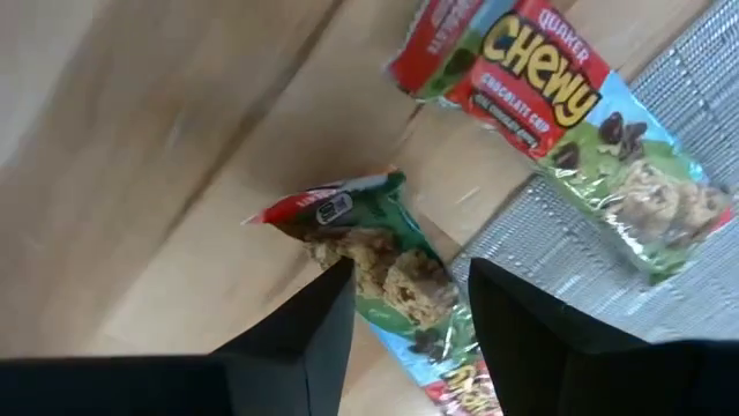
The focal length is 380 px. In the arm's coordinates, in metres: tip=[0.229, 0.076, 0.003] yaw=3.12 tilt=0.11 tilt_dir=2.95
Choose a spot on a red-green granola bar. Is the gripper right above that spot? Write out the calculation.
Red-green granola bar: at (387, 272)
Going straight down, the gripper lands at: (409, 264)
Gap right in the picture ~ -0.006 m
Gap up in the picture ~ -0.002 m
Picture right, in the arm's axes = (cos(yaw), sin(yaw)) = (cos(3.12), sin(3.12)) = (-1.000, 0.022)
Picture up, in the arm's axes = (-sin(yaw), cos(yaw)) = (-0.022, -1.000)
Move = gap right * picture right + gap up * picture up = -0.006 * (-1.000, 0.022) + (-0.002) * (-0.022, -1.000) = (0.006, 0.002) m
New position = tip + move = (0.229, 0.076) + (0.006, 0.002) = (0.235, 0.078) m
Distance to move = sqrt(0.006**2 + 0.002**2) = 0.006 m
Lined up (within 0.02 m)? 0.006 < 0.02, so yes
